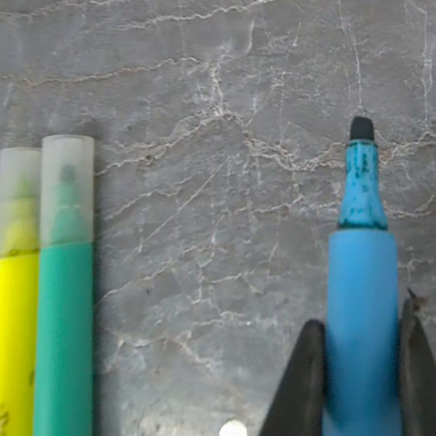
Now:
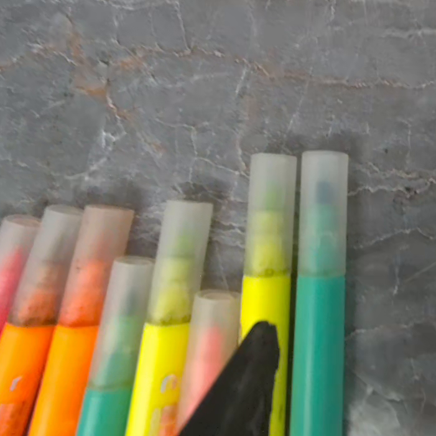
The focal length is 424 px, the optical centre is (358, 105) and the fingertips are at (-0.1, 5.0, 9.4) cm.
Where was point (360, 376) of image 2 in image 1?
[113, 332]
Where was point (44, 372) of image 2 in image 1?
out of view
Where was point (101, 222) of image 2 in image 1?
out of view
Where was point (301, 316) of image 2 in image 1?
[41, 284]
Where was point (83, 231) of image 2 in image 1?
out of view
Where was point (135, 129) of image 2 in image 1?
out of view
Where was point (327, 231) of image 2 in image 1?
[66, 204]
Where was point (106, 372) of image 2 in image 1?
out of view
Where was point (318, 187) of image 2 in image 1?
[59, 168]
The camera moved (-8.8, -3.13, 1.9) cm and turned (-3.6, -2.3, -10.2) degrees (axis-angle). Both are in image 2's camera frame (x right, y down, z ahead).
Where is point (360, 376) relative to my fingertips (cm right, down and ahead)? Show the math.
In image 1: (113, 332)
Lens distortion: small
With the camera's turn undone = (113, 332) rotated by (3.6, 2.3, 10.2) degrees = (109, 252)
Shift in x = 109 - 360 = -251 px
Pixels from centre = 109 - 358 = -249 px
Depth = (focal length * move right - pixels from centre * move ahead) / shift = (424 * (-8.8) - (-249) * 1.9) / (-251) = (-3731.2 - (-473.1)) / (-251) = -3258.1 / (-251) = 13.0 cm
Right of the camera ≈ 0.0 cm
Down from the camera ≈ 7.8 cm
Offset = (right, down, depth) - fingertips = (0.0, 7.8, 13.0) - (-0.1, 5.0, 9.4) = (0.1, 2.8, 3.6) cm
Is that point where the fingertips would close? no
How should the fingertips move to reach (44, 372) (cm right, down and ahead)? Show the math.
In image 1: out of view, so can't triangulate
Depth ≈ 13.6 cm
Right of the camera ≈ -10.2 cm
Down from the camera ≈ 8.1 cm
Offset = (right, down, depth) - fingertips = (-10.2, 8.1, 13.6) - (-0.1, 5.0, 9.4) = (-10.1, 3.1, 4.2) cm
Is that point where the fingertips would close? no
